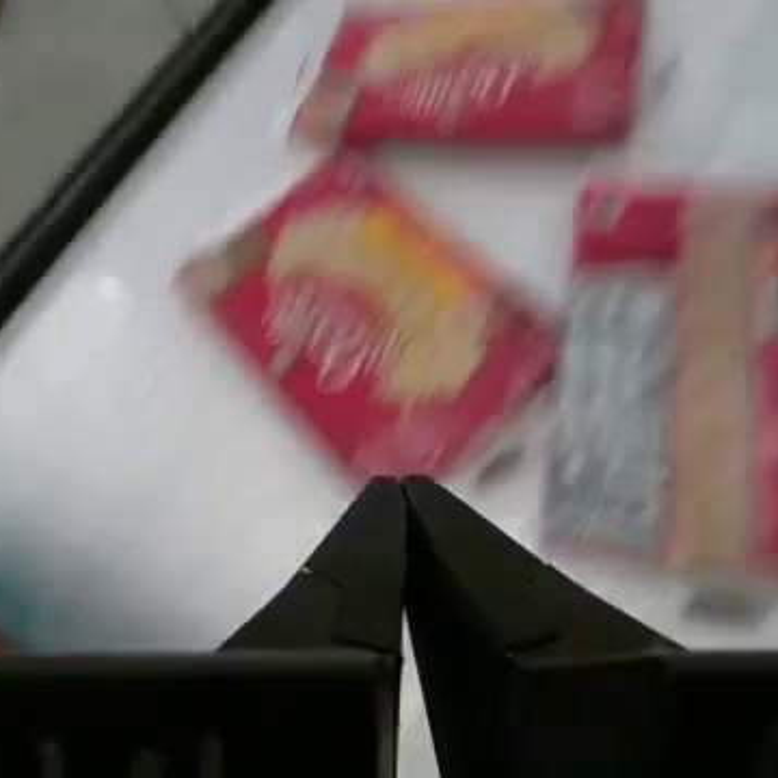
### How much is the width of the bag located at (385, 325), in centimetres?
9.6 centimetres

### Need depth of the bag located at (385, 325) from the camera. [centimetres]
28.8 centimetres

